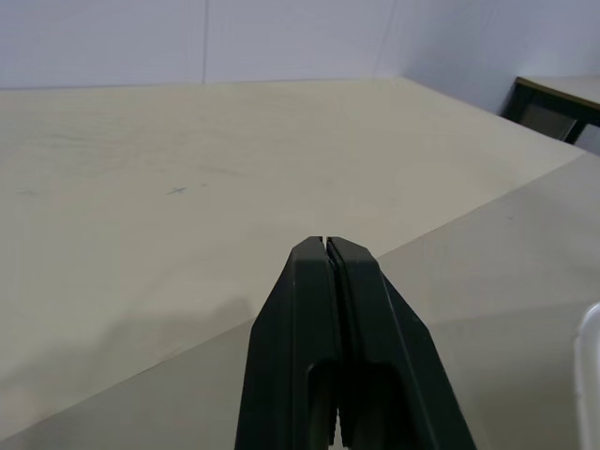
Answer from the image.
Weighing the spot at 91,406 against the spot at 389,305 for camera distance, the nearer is the spot at 389,305.
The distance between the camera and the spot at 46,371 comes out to 0.180 meters.
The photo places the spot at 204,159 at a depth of 0.373 meters.
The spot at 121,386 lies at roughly 0.179 meters from the camera.
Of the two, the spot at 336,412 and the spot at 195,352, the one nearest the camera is the spot at 336,412.
